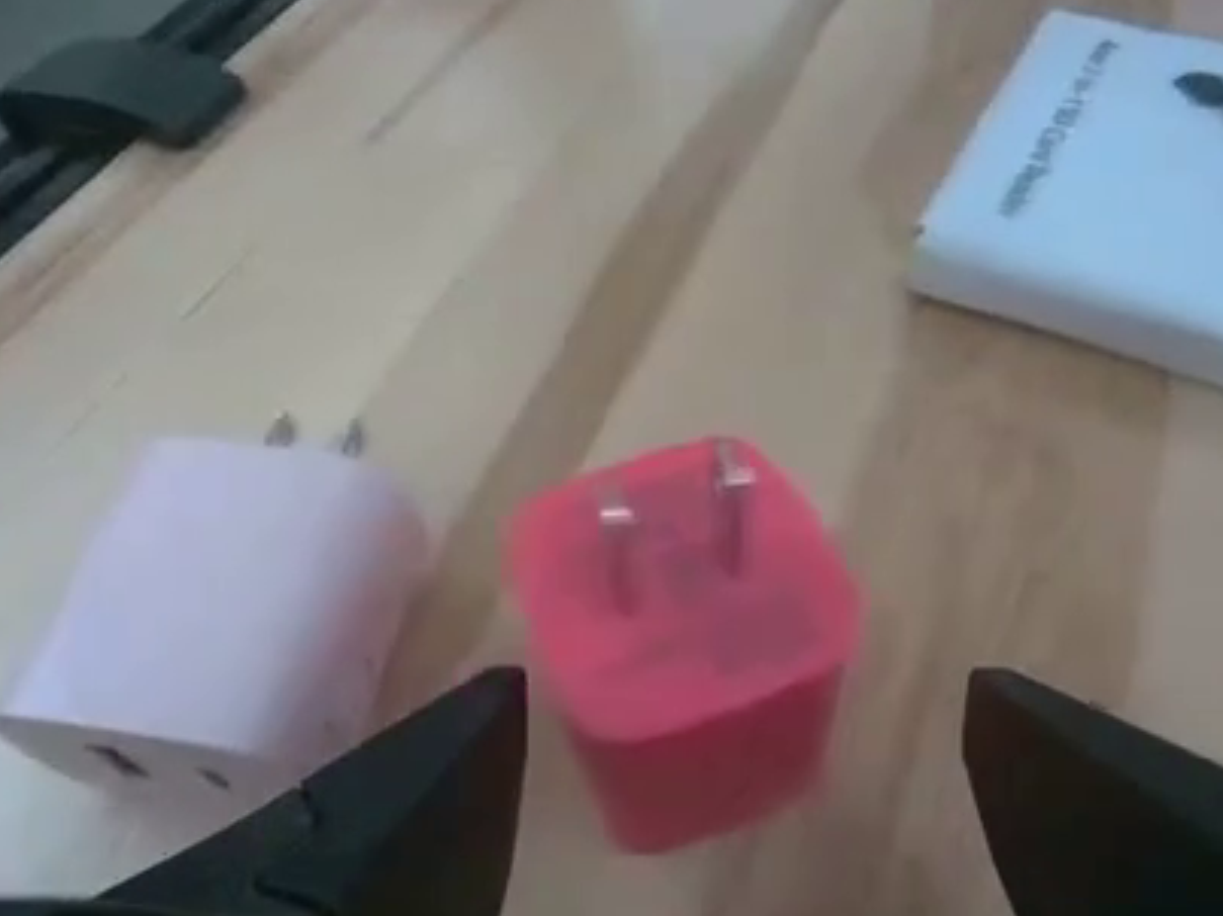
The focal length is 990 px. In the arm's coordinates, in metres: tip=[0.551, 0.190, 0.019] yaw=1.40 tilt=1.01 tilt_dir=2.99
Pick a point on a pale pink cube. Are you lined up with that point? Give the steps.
Pale pink cube: at (226, 617)
Spot straight below the gripper: (750, 701)
Offset right in the picture ≈ -0.064 m
Offset up in the picture ≈ 0.013 m
Picture right, in the arm's axes = (cos(yaw), sin(yaw)) = (cos(1.40), sin(1.40)) = (0.170, 0.985)
Picture up, in the arm's axes = (-sin(yaw), cos(yaw)) = (-0.985, 0.170)
Move = offset right × picture right + offset up × picture up = -0.064 × (0.170, 0.985) + 0.013 × (-0.985, 0.170) = (-0.024, -0.061) m
Target = tip + move = (0.551, 0.190) + (-0.024, -0.061) = (0.527, 0.129) m
Distance to move = √((-0.024)² + (-0.061)²) = 0.066 m
Lined up (within 0.02 m)? 0.066 ≥ 0.02, so no
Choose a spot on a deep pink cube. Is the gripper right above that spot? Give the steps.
Deep pink cube: at (684, 632)
Spot straight below the gripper: (750, 701)
Offset right in the picture ≈ -0.008 m
Offset up in the picture ≈ 0.004 m
Picture right, in the arm's axes = (cos(yaw), sin(yaw)) = (cos(1.40), sin(1.40)) = (0.170, 0.985)
Picture up, in the arm's axes = (-sin(yaw), cos(yaw)) = (-0.985, 0.170)
Move = offset right × picture right + offset up × picture up = -0.008 × (0.170, 0.985) + 0.004 × (-0.985, 0.170) = (-0.005, -0.007) m
Target = tip + move = (0.551, 0.190) + (-0.005, -0.007) = (0.546, 0.183) m
Distance to move = √((-0.005)² + (-0.007)²) = 0.009 m
Lined up (within 0.02 m)? 0.009 < 0.02, so yes
